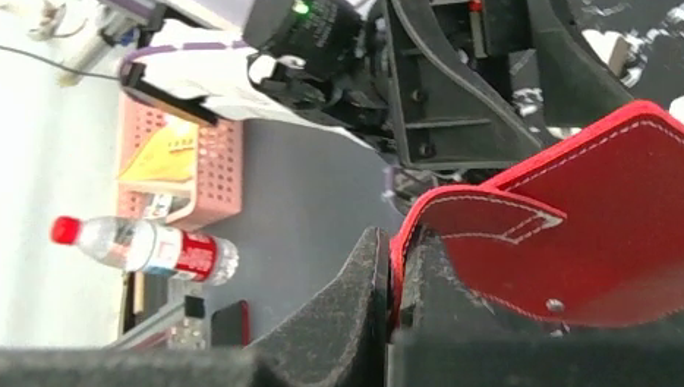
[request] the red cover near x=634, y=216 further from lens than the point at x=336, y=34
True or false?
[reply] False.
[request] Which of the point at x=27, y=183 and the point at x=170, y=129 is the camera farther from?
[reply] The point at x=27, y=183.
[request] Is the distance from the camera to the point at x=318, y=267 smaller than the distance from the camera to the point at x=649, y=188? True or false?
[reply] False.
[request] From this vantage point, how far off is the point at x=571, y=101?
[reply] 37.5 centimetres.
[request] Check whether the distance from the camera to the point at x=274, y=13 exceeds 30 centimetres. True or false?
[reply] True.
